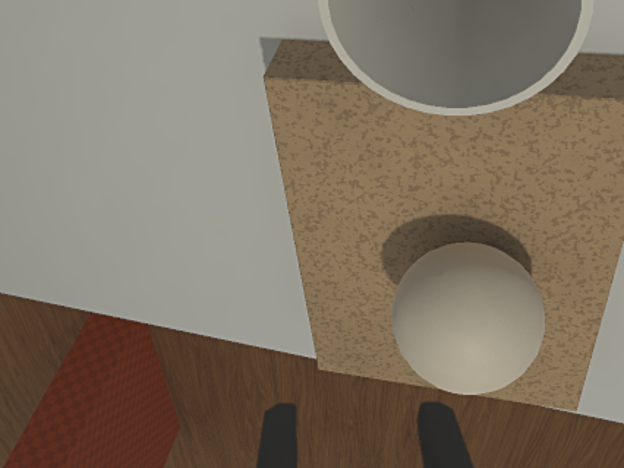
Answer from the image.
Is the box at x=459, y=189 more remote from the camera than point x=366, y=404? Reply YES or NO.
NO
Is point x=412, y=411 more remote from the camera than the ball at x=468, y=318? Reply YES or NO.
YES
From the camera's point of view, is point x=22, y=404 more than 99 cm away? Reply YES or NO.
YES
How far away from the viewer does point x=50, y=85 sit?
41.8 cm
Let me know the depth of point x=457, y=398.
169.6 cm
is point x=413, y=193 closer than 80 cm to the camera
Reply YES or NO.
YES
